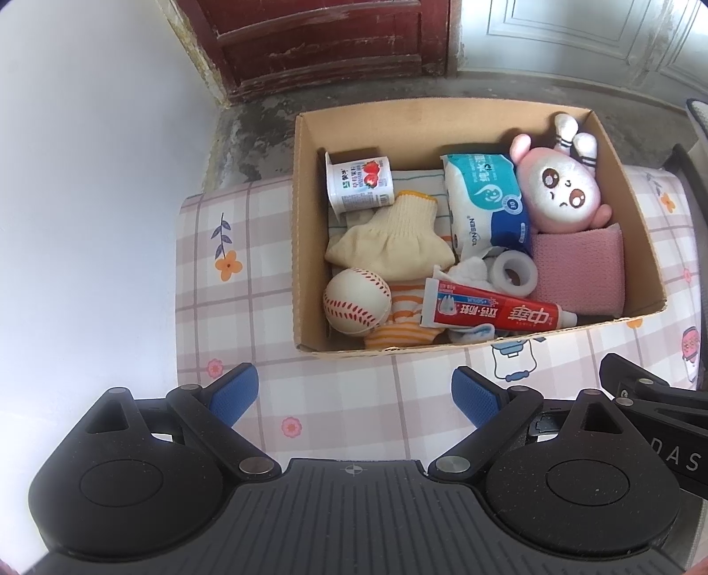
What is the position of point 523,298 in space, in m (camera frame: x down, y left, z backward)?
(0.005, -0.149, -0.272)

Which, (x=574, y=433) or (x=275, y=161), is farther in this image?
(x=275, y=161)

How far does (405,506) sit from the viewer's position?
5.0 cm

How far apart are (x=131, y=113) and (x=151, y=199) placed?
0.232m

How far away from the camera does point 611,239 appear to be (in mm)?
245

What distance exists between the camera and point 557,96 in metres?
0.914

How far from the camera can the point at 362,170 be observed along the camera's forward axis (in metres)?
0.305

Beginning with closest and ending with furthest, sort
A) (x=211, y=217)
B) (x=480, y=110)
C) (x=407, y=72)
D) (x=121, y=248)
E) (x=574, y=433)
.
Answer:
(x=574, y=433)
(x=480, y=110)
(x=211, y=217)
(x=121, y=248)
(x=407, y=72)

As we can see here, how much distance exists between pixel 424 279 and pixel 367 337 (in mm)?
74

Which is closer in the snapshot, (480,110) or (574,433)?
(574,433)

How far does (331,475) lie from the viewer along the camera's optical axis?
0.059m

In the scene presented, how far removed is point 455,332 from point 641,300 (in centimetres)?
18.9

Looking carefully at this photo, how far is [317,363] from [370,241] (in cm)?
13.1

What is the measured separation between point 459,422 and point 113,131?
83.3 cm

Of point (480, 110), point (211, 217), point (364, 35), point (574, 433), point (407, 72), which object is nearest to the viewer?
point (574, 433)

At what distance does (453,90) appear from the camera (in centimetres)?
95.4

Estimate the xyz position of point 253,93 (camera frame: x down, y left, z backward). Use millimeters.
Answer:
(-730, 377, -1012)

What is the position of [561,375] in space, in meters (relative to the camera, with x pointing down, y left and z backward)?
(0.086, -0.215, -0.294)

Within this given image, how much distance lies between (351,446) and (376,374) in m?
0.078

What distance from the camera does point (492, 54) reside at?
2.862 feet

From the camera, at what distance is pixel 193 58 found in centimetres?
80.1

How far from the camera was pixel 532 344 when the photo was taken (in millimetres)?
307

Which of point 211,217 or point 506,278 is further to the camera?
point 211,217
